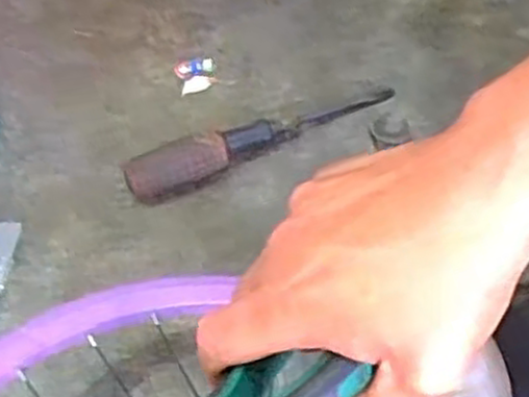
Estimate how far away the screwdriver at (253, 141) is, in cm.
58.8
